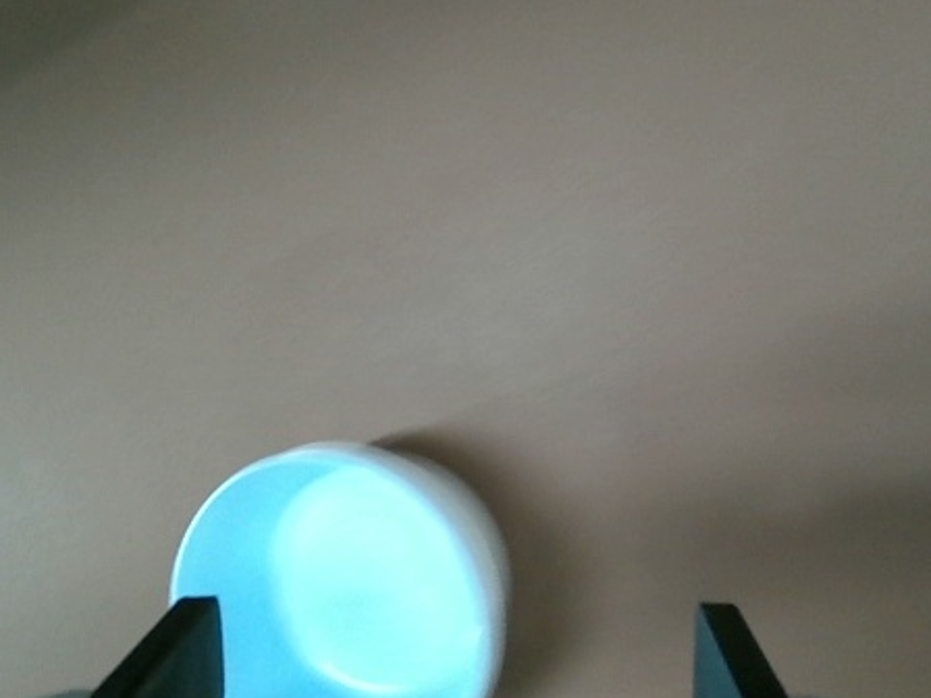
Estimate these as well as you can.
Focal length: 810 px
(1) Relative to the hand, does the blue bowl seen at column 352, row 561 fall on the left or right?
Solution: left
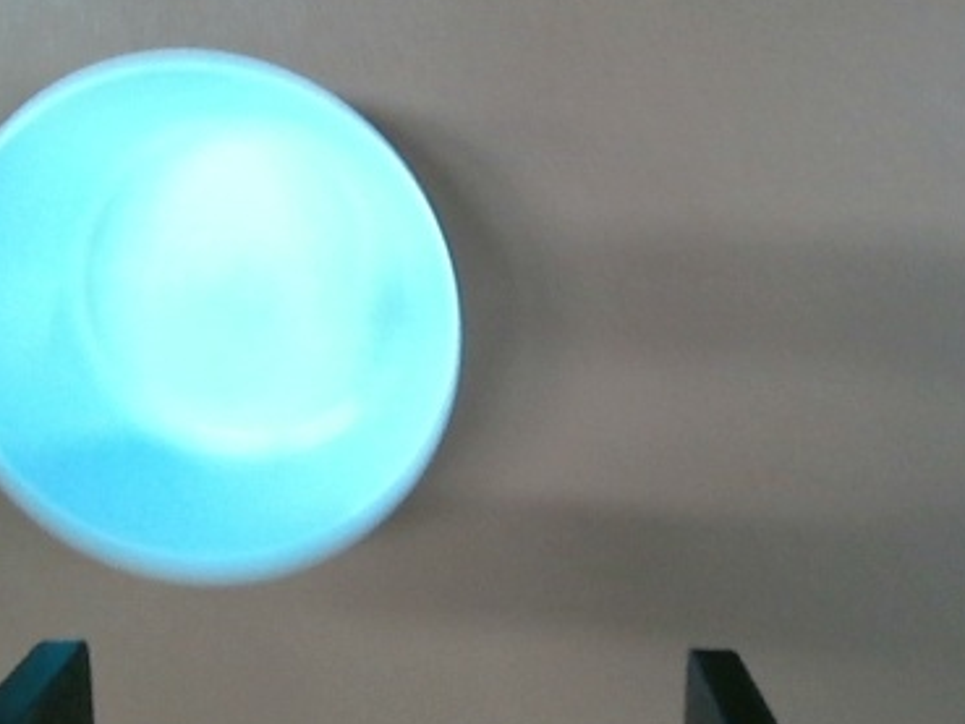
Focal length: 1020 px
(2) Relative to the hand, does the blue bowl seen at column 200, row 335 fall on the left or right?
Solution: left
